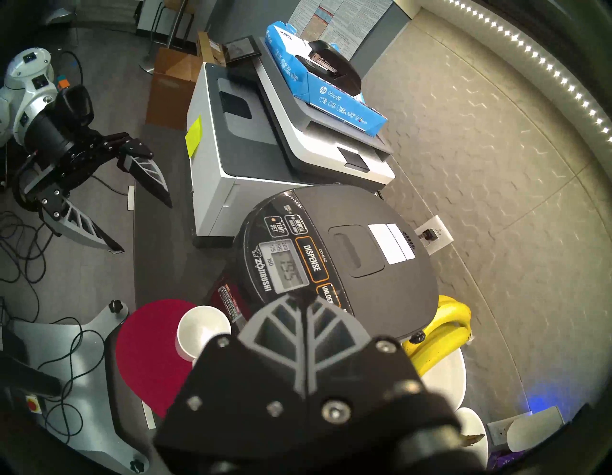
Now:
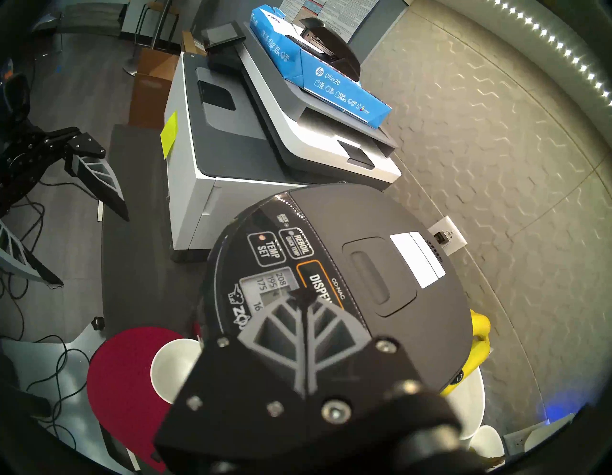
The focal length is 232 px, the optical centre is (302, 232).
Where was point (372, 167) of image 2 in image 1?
[367, 170]
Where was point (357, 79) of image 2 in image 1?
[357, 92]
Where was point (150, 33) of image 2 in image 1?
[166, 32]
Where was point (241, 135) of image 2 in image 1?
[257, 141]
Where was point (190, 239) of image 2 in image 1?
[211, 227]
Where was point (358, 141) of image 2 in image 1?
[357, 147]
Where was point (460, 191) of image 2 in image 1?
[449, 193]
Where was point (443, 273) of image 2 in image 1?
[412, 257]
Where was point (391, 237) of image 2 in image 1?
[369, 226]
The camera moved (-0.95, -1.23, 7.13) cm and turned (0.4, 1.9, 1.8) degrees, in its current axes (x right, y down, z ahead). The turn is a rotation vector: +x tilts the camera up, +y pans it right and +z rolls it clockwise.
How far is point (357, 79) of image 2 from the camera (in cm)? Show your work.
Same point in image 1: (357, 92)
Lens distortion: too large to triangulate
Estimated depth ≈ 43.8 cm
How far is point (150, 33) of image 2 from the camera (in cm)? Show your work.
Same point in image 1: (166, 32)
Lens distortion: too large to triangulate
Estimated depth ≈ 232.7 cm
